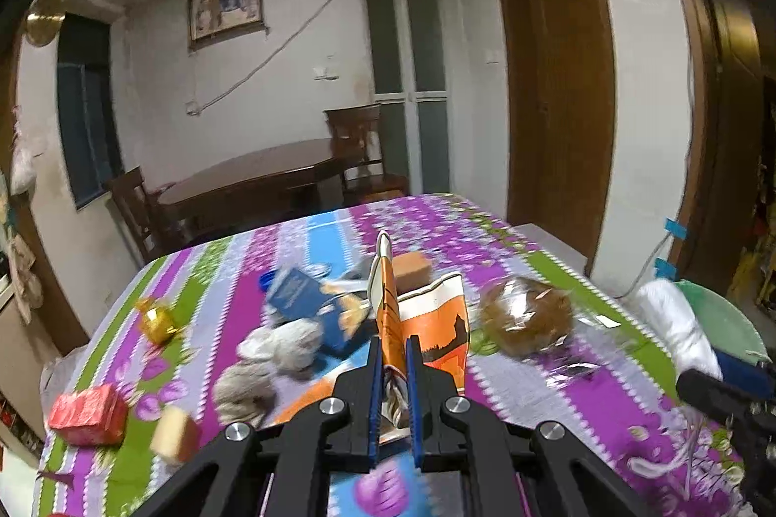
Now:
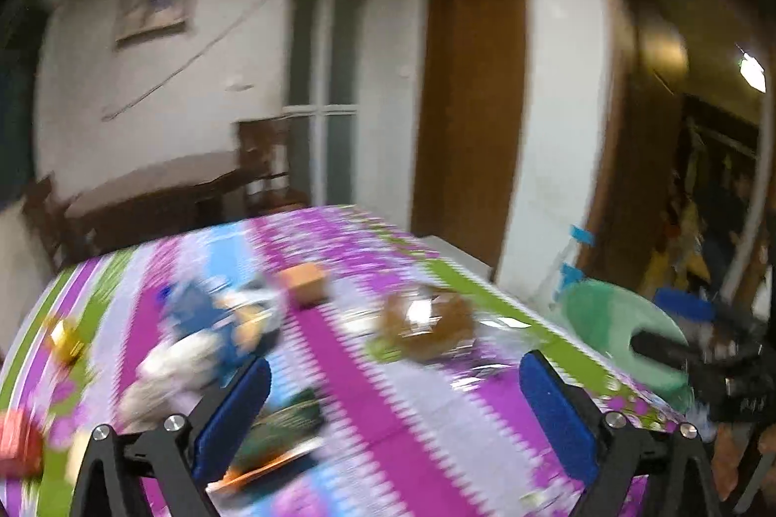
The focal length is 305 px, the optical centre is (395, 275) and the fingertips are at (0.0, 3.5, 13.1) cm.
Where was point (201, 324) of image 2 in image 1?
[305, 309]
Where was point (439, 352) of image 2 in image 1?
[535, 348]
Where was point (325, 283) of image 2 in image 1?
[427, 273]
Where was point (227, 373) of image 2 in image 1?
[328, 357]
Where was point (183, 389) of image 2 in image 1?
[281, 372]
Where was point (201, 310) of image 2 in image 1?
[305, 295]
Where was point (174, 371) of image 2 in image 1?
[275, 354]
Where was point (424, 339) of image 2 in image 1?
[522, 334]
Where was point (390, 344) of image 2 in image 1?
[487, 337]
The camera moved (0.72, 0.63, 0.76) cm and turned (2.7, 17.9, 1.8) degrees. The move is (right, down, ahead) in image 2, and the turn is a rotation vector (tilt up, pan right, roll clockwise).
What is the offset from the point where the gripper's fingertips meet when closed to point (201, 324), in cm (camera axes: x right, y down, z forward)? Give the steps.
In image 1: (305, 309)
Lens distortion: too large to triangulate
Estimated depth ≈ 24.3 cm
Right of the camera ≈ -18.4 cm
Down from the camera ≈ 4.6 cm
From the fingertips = (right, down, depth) - fingertips = (-18.4, 4.6, 24.3) - (0.0, 3.5, 13.1) = (-18.4, 1.1, 11.2) cm
If I closed now, would that point be between the fingertips? no
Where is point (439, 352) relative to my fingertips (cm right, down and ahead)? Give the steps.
In image 1: (535, 348)
Lens distortion: too large to triangulate
Estimated depth ≈ 26.6 cm
Right of the camera ≈ 3.9 cm
Down from the camera ≈ 6.9 cm
From the fingertips = (right, down, depth) - fingertips = (3.9, 6.9, 26.6) - (0.0, 3.5, 13.1) = (3.9, 3.4, 13.5) cm
If I closed now, would that point be between the fingertips? no
